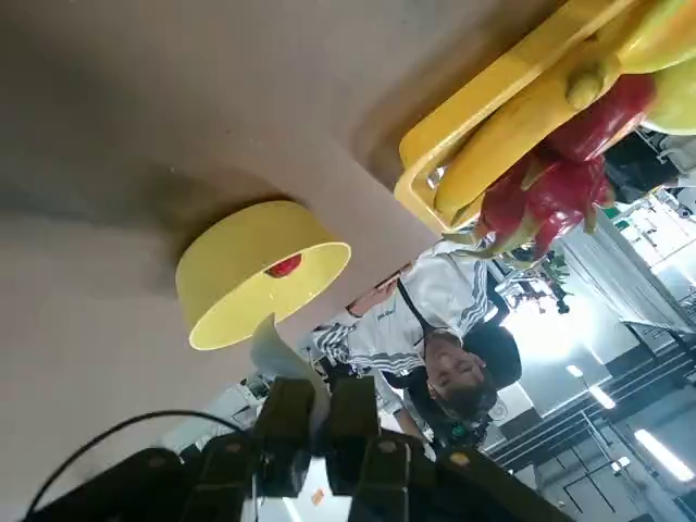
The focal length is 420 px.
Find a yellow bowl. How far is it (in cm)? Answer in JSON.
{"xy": [228, 294], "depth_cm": 22.1}
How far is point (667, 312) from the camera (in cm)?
473.4
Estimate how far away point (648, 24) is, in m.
0.24
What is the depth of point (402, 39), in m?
0.20
